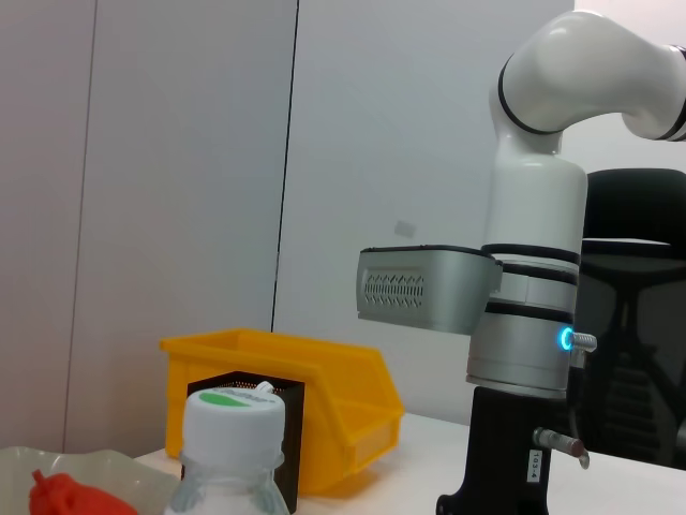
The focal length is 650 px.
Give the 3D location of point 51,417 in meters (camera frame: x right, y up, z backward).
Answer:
(-0.269, -0.150, -0.625)

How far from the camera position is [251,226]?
919mm

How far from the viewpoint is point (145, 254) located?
72.2 centimetres

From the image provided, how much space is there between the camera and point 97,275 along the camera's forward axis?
0.659 metres

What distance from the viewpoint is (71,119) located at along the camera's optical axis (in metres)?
0.615

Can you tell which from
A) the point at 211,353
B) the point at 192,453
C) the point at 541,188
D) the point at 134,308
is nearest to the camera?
the point at 192,453

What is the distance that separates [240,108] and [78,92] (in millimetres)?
278

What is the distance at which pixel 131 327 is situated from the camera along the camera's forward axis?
712 mm

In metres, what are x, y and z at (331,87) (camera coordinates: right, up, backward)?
(-0.006, 0.255, -0.967)

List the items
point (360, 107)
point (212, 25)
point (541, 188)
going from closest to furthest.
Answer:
point (541, 188) → point (212, 25) → point (360, 107)

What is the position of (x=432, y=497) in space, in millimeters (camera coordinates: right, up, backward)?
(90, -220, -608)

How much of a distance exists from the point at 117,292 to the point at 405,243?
0.410 metres

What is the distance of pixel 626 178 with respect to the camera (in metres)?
1.685

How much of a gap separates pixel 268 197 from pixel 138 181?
0.277 metres

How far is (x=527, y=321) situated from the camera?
388mm

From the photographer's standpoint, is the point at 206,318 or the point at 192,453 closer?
the point at 192,453

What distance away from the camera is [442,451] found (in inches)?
29.46

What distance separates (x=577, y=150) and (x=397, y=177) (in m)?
1.125

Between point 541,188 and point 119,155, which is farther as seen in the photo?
point 119,155

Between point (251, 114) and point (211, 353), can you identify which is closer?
point (211, 353)

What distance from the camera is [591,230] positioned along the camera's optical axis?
1.743m

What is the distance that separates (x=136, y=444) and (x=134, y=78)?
39.8 cm

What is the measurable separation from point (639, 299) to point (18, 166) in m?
1.516
